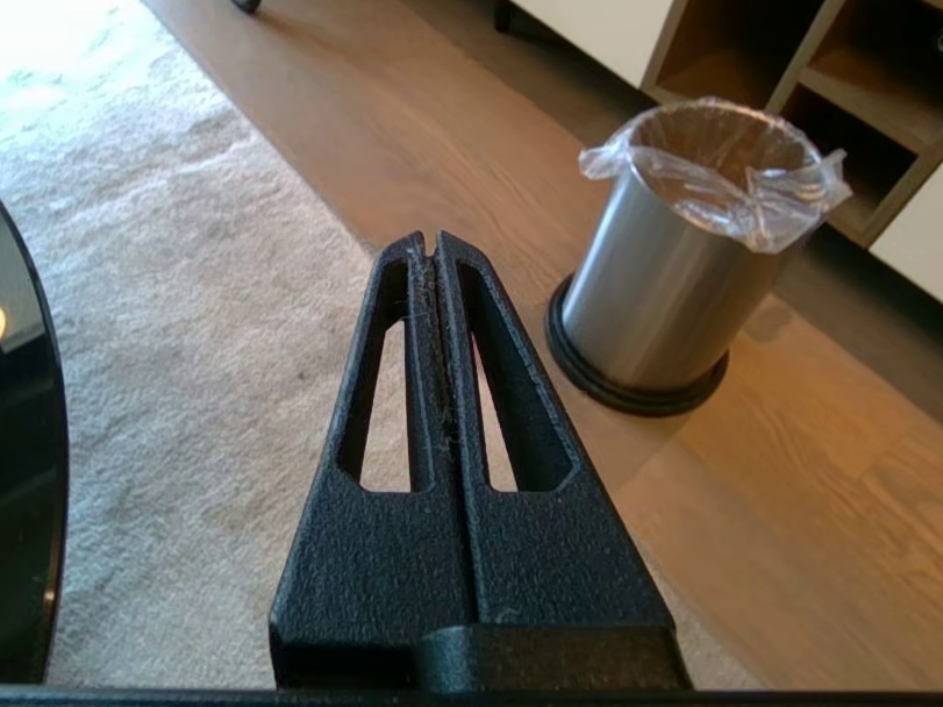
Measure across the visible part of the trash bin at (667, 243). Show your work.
Real size ≈ 36.2 cm
Opposite edges: (573, 381), (758, 112)
Size in pixels = √((758 - 573)² + (381 - 112)²) = 326 px
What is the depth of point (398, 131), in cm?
122.1
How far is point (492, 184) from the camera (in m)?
1.15
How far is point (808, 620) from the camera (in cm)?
76.7
